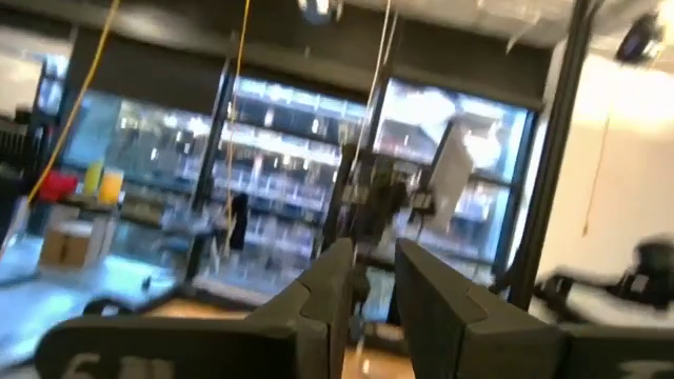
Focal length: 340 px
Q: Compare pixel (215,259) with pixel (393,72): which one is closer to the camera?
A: pixel (215,259)
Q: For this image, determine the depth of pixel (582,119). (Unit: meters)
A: 2.75 metres
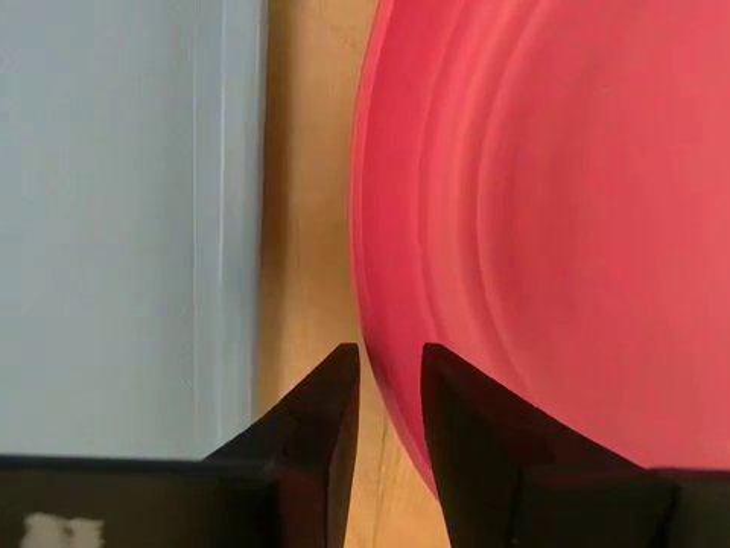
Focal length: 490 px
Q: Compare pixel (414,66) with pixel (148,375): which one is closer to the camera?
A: pixel (414,66)
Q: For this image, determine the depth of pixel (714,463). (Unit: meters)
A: 0.15 metres
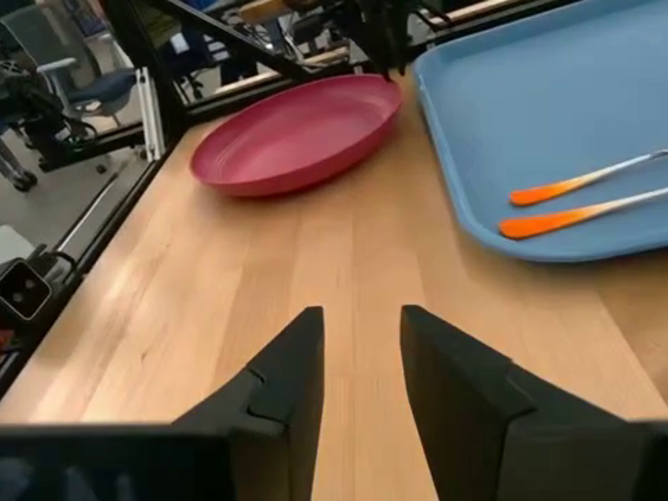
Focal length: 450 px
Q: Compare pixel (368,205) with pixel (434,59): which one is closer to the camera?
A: pixel (368,205)
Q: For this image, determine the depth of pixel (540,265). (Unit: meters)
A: 0.28 metres
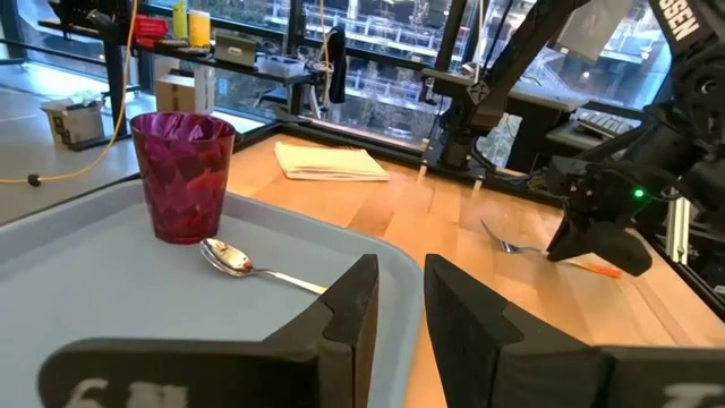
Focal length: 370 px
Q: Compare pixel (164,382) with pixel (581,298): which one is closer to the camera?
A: pixel (164,382)
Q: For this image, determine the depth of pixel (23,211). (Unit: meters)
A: 1.72 metres
